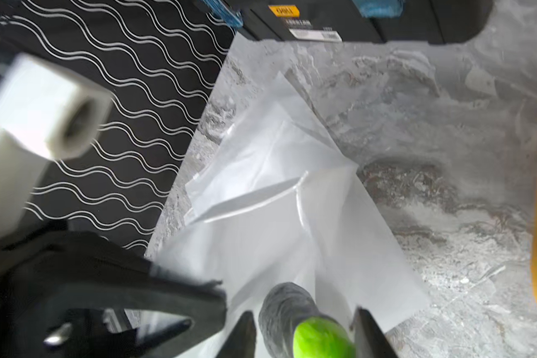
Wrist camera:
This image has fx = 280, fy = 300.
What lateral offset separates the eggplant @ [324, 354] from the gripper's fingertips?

0.005 m to the right

